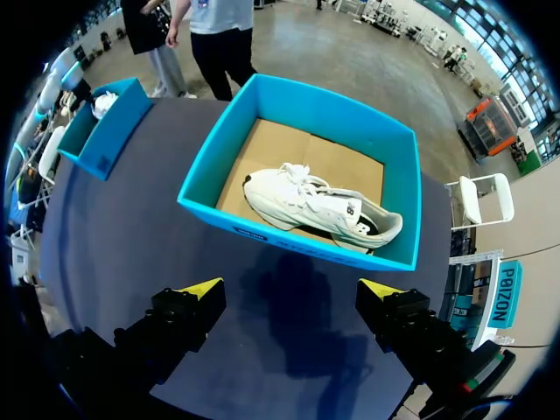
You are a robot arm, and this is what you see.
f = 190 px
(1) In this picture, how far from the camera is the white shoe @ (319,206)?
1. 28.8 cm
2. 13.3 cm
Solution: 1
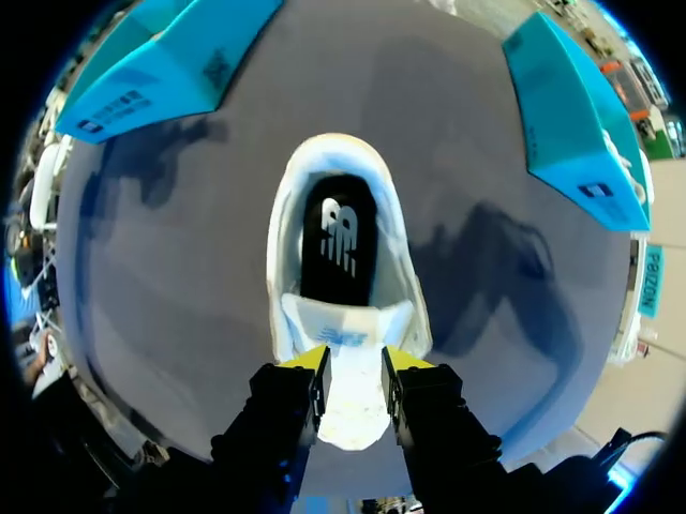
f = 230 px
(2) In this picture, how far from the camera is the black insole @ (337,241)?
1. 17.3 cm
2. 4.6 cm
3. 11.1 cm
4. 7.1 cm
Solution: 1
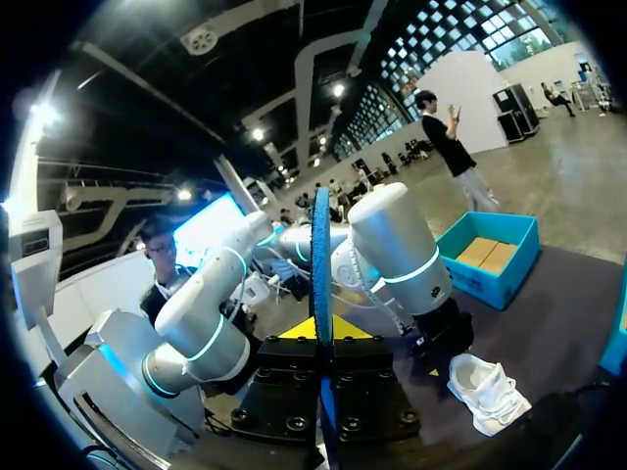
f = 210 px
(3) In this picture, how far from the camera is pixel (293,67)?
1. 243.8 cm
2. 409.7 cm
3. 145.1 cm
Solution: 2
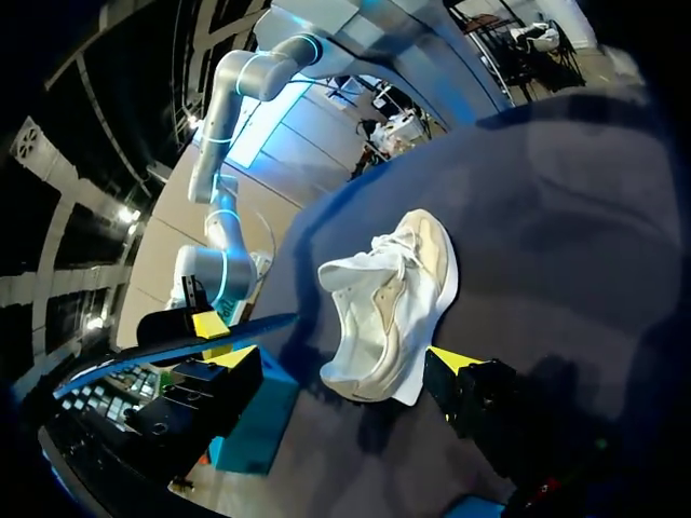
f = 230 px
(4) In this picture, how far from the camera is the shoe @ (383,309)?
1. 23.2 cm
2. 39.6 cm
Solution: 1
